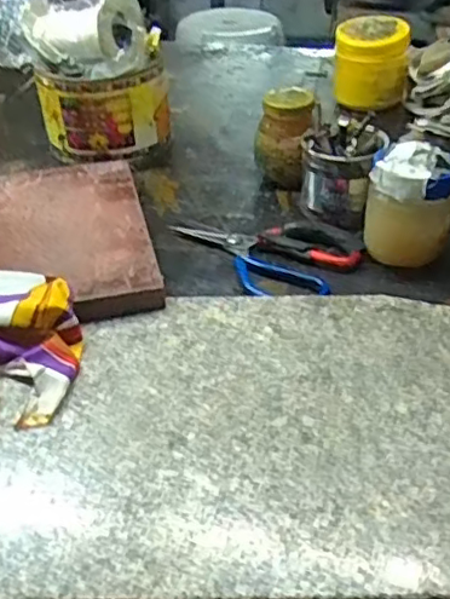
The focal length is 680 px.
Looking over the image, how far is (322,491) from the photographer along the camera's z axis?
404mm

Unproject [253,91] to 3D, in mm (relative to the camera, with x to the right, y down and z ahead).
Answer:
(40, -286, 960)

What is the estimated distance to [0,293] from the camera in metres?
0.54

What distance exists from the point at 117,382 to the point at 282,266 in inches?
8.23

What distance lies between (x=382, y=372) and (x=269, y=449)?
0.365ft

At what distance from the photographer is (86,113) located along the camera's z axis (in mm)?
771

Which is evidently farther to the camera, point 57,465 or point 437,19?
point 437,19

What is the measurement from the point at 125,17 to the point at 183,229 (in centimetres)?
25.5

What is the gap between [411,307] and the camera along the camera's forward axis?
0.55m

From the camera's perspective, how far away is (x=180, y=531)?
386 mm

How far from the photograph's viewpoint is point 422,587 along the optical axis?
35.1cm

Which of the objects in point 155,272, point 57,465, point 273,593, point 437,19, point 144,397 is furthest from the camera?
point 437,19

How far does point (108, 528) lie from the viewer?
0.39m

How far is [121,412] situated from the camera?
1.530 feet

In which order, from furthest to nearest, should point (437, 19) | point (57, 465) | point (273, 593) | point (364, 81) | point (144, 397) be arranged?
point (437, 19), point (364, 81), point (144, 397), point (57, 465), point (273, 593)

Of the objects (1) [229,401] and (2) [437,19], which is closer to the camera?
(1) [229,401]

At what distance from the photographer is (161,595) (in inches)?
13.97

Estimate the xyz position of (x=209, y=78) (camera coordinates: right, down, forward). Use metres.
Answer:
(-0.022, -0.327, 1.035)

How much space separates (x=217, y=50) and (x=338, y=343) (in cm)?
75.3

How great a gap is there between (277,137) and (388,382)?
0.35 meters

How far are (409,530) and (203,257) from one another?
1.123 ft

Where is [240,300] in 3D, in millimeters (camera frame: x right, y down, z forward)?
(13, 2, 560)

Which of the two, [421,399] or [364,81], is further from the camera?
[364,81]
